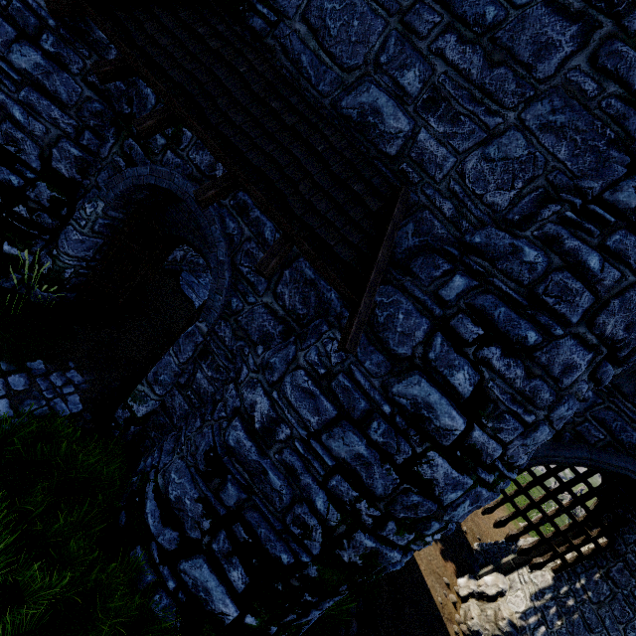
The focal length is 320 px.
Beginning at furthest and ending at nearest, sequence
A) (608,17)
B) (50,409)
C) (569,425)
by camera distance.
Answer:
(569,425)
(50,409)
(608,17)

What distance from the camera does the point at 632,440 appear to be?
6270 mm

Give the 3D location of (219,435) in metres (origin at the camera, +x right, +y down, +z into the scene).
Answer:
(-1.47, 1.75, 4.72)

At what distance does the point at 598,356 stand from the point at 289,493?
4.07 metres

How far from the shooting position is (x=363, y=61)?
13.8 feet

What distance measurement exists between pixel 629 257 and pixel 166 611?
738 cm

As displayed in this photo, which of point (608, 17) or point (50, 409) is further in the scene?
point (50, 409)

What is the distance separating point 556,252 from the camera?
353cm

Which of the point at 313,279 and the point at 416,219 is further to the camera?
the point at 313,279

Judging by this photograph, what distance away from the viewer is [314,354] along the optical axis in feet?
13.7

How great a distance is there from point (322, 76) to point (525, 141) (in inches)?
109

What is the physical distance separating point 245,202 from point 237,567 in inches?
210

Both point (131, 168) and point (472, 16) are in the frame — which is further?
point (131, 168)

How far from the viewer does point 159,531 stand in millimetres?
4812

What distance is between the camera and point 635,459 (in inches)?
246

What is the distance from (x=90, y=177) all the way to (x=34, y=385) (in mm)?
3877

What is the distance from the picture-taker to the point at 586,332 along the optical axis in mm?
3490

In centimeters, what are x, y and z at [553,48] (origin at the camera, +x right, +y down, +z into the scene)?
(263, -302, 355)

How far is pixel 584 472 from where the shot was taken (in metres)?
9.09

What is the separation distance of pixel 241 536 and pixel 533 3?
7.55 meters

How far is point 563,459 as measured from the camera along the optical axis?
6469 mm

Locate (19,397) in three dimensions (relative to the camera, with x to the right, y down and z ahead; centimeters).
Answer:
(-494, 131, 526)

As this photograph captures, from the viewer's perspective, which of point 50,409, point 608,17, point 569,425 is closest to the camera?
point 608,17
